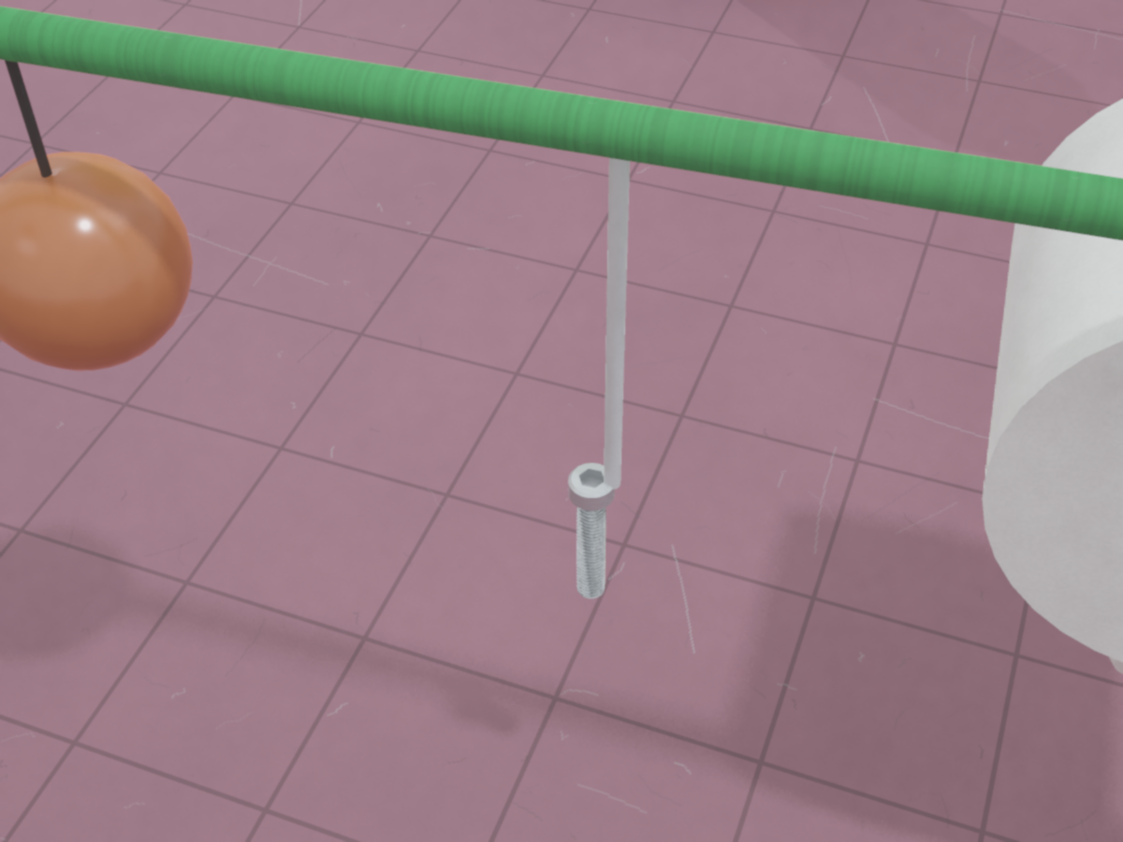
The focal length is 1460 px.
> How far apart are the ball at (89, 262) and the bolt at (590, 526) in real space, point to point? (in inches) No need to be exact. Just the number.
4
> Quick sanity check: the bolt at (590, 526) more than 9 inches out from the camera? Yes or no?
Yes
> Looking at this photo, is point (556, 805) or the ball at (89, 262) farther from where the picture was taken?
point (556, 805)
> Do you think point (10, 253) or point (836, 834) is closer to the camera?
point (10, 253)
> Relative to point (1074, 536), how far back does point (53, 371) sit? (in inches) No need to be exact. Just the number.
8
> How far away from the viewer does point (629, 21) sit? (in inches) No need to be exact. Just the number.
24
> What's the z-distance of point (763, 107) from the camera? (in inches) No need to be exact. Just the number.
22
